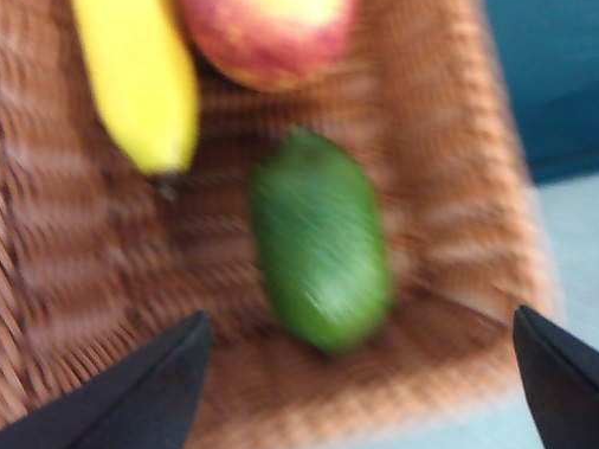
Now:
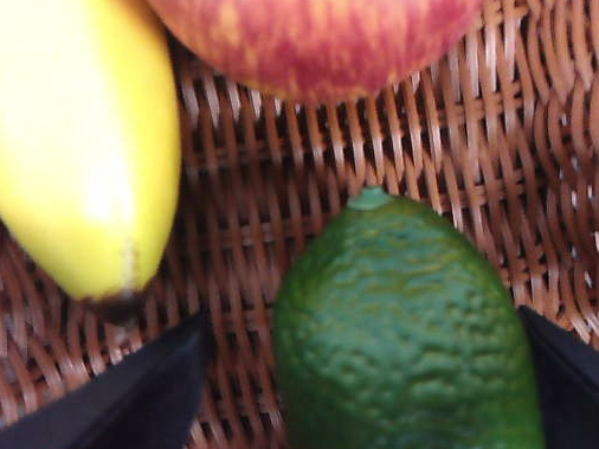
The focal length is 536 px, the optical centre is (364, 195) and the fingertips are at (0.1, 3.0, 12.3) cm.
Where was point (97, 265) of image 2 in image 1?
[160, 154]
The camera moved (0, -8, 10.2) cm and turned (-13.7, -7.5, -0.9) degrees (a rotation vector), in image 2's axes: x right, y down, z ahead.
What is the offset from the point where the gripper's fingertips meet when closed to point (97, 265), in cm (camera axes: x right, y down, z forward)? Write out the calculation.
Same point in image 1: (160, 154)
Lens distortion: small
Without the rotation = (160, 154) rotated by (13.7, 7.5, 0.9) degrees = (231, 22)
Parallax in y = 22 − 265 = -243 px
Pixels from centre = 22 − 195 = -173 px
Depth = (focal length × move down − pixels from centre × move ahead) / parallax = (536 × (-8) − (-173) × 10.2) / (-243) = (-4288 − (-1764.6)) / (-243) = -2523.4 / (-243) = 10.4 cm
Right of the camera = (x − centre x) × depth / focal length = (97 − 364) × 10.4 / 536 = -5.2 cm
Down from the camera = (y − centre y) × depth / focal length = (265 − 195) × 10.4 / 536 = 1.4 cm
Offset = (right, down, depth) − fingertips = (-5.2, 1.4, 10.4) − (0.1, 3.0, 12.3) = (-5.3, -1.6, -1.9) cm
Would the fingertips close on that exact spot? no
